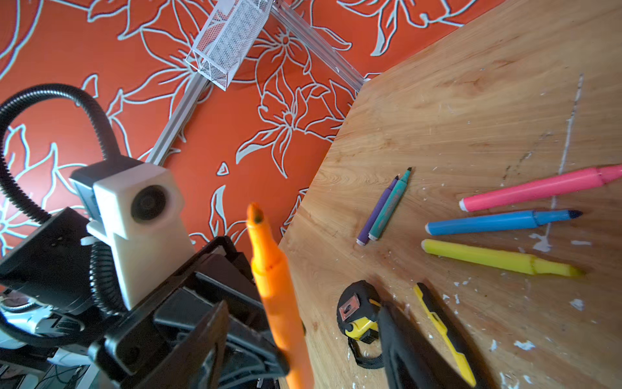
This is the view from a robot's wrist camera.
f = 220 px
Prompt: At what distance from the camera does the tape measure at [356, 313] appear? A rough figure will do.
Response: 11 in

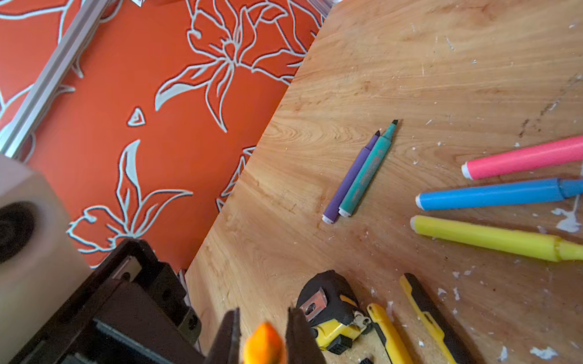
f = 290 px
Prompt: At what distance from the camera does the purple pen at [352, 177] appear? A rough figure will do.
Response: 14 in

